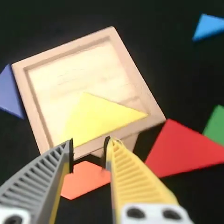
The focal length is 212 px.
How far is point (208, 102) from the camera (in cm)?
20.9
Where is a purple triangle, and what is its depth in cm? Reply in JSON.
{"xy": [5, 92], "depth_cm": 22.0}
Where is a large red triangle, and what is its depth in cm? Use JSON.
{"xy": [185, 150], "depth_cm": 19.0}
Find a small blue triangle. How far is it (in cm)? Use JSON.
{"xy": [213, 24], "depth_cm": 22.9}
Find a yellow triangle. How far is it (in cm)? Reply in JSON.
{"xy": [96, 117], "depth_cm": 21.1}
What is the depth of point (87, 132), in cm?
20.6
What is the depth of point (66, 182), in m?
0.19
